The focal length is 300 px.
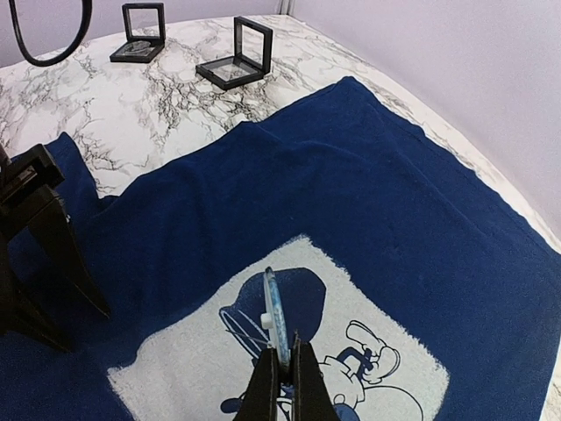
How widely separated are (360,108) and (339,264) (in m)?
0.245

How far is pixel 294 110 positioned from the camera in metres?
0.349

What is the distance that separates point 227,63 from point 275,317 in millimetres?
394

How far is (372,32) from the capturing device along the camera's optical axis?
0.510 meters

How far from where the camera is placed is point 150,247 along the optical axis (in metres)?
0.208

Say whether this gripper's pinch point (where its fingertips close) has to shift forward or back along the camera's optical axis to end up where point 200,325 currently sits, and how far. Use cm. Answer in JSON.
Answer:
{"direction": "forward", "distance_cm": 8.7}

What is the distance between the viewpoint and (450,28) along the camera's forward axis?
14.71 inches

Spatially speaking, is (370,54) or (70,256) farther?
(370,54)

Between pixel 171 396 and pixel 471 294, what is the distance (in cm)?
25.4

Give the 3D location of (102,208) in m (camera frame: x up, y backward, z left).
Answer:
(0.001, -0.223, 0.141)

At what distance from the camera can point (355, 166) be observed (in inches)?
11.94

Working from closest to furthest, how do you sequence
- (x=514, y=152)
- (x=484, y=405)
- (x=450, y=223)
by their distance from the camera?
(x=484, y=405) → (x=450, y=223) → (x=514, y=152)

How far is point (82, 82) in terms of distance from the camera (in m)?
0.339

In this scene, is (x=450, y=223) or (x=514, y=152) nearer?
(x=450, y=223)

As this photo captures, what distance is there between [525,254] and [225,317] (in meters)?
0.343

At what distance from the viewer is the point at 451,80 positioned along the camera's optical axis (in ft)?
1.355

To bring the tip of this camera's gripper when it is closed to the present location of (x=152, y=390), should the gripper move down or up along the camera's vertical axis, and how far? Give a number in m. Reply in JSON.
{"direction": "down", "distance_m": 0.056}

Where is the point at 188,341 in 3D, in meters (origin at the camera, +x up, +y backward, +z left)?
(-0.083, -0.173, 0.053)

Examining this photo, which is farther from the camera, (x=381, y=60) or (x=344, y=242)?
(x=381, y=60)

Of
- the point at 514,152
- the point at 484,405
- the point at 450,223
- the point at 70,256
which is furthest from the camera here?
the point at 514,152

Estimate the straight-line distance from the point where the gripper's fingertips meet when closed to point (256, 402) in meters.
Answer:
0.033

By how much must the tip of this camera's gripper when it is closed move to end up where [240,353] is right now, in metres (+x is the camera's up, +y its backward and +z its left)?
(-0.039, -0.080, 0.021)

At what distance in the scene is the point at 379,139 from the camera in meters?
0.343

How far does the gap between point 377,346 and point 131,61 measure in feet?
1.541

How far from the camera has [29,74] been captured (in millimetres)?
345

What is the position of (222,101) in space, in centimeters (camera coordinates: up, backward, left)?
(12.9, -34.6, 6.1)

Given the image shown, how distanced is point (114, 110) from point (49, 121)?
85mm
